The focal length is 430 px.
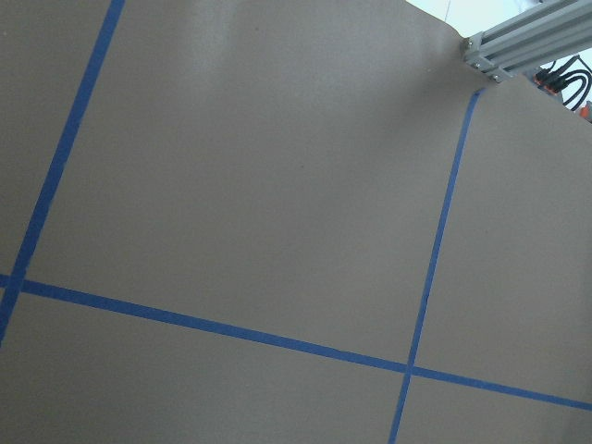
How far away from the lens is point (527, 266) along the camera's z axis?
57.3 centimetres

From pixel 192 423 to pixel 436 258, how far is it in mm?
317

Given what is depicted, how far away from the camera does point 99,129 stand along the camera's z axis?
14.10 inches

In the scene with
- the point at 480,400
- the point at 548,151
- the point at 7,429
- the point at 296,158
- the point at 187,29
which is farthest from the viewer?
the point at 548,151

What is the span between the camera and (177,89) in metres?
0.38

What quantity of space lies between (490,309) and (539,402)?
0.16m

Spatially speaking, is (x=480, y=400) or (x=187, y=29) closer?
(x=187, y=29)

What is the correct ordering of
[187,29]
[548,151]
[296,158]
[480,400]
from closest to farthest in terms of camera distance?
[187,29] → [296,158] → [480,400] → [548,151]

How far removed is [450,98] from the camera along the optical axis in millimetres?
517

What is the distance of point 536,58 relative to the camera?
0.48 m

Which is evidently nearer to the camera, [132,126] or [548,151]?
[132,126]

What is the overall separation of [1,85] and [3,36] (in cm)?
3.8

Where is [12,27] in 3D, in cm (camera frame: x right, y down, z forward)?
(-22.1, -15.4, 33.2)

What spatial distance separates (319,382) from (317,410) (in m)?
0.03

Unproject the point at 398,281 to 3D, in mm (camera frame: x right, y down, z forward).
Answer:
(114, 64, 484)

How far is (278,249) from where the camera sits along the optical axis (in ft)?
1.39

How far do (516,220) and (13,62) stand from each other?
0.57 metres

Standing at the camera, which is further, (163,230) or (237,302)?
(237,302)

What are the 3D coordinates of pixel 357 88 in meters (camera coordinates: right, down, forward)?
(0.066, -0.147, 0.463)

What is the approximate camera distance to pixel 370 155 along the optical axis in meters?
0.47

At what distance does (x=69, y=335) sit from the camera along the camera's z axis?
348 mm

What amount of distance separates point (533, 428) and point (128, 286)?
55.5cm

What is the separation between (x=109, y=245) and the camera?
36.1 cm
